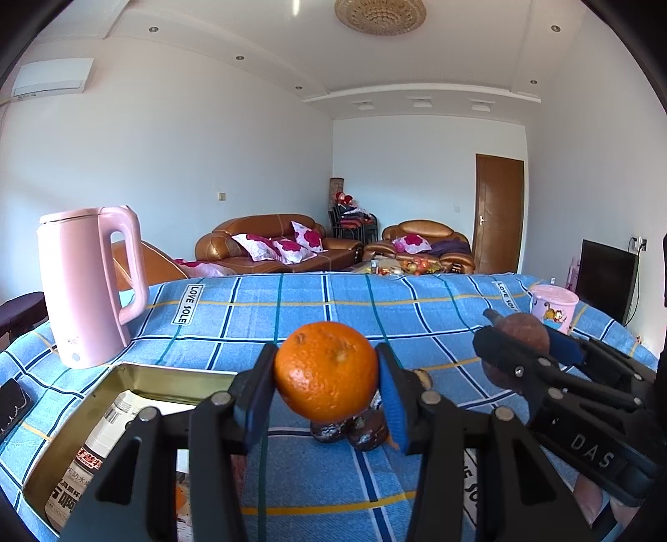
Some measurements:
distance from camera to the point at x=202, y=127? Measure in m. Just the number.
2.10
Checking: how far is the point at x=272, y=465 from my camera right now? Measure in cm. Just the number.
16
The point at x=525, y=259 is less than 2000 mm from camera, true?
no
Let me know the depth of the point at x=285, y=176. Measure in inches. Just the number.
135
